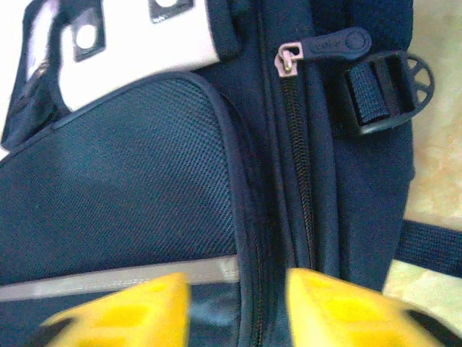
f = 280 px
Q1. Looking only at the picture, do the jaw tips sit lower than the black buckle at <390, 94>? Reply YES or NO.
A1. YES

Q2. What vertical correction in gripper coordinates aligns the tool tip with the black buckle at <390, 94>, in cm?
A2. up 5.2 centimetres

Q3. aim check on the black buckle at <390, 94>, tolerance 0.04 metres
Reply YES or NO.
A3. NO

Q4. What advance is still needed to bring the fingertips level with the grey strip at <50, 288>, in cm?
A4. about 5.9 centimetres

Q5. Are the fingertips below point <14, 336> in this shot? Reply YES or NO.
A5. NO

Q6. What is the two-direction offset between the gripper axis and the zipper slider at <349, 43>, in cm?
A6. right 5.1 centimetres; up 7.3 centimetres

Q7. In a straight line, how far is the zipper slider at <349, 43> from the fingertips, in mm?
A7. about 115 millimetres

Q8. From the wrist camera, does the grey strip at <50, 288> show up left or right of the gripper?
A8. left

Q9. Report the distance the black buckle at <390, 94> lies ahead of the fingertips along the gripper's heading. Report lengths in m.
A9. about 0.062 metres

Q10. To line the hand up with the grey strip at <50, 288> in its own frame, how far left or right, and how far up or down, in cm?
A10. left 11.6 centimetres; down 6.6 centimetres

